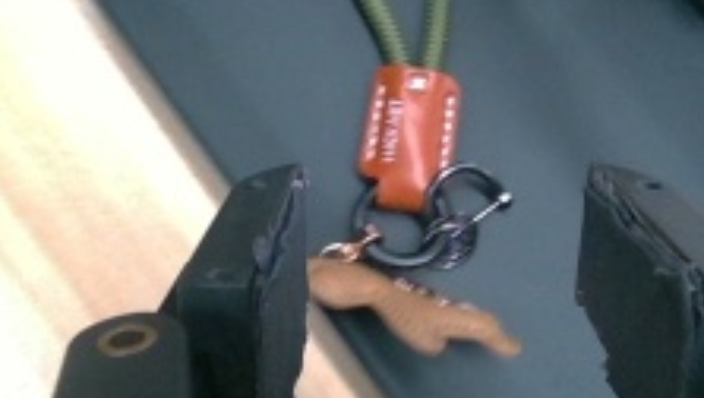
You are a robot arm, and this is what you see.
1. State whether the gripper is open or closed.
The gripper is open.
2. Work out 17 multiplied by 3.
51
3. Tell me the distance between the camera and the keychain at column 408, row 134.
19.4 centimetres
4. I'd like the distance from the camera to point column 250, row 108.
20.4 centimetres
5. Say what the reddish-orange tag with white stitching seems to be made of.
Leather
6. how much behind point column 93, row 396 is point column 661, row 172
13.7 centimetres
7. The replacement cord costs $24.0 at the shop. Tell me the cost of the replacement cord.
$24.0
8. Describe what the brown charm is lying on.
The brown charm is lying on a dark grey surface.
